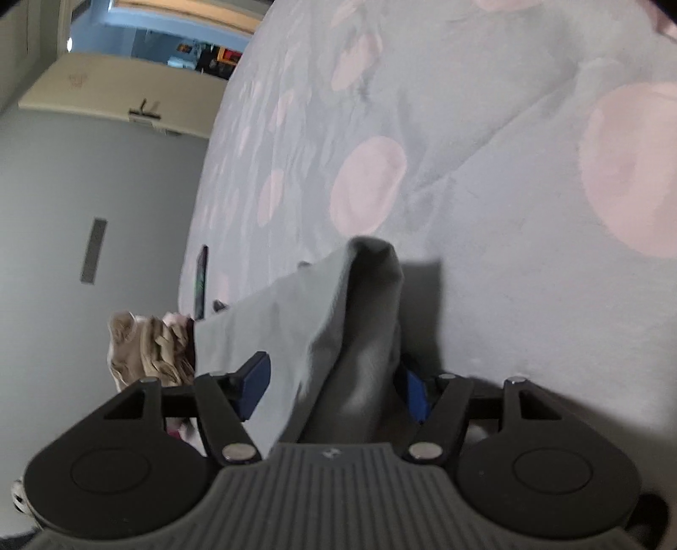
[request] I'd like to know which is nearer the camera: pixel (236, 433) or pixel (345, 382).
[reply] pixel (236, 433)
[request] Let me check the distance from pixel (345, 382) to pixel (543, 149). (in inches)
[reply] 5.3
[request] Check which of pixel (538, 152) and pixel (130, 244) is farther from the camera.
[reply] pixel (130, 244)
